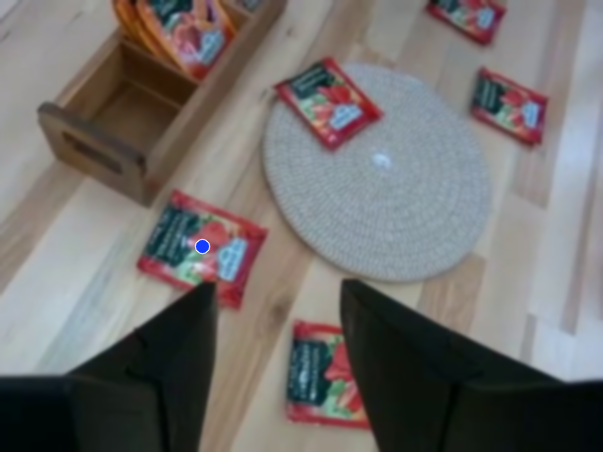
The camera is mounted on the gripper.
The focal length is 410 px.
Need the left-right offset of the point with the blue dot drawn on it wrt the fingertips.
40 mm to the left
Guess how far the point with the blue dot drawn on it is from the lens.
287 mm
